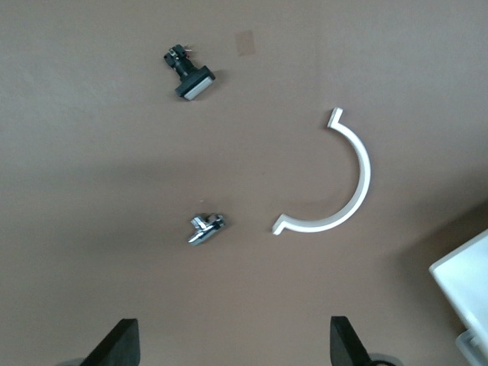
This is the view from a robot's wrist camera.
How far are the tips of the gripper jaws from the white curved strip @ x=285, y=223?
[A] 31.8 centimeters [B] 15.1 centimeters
[A]
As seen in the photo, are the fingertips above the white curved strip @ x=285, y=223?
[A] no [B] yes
[A]
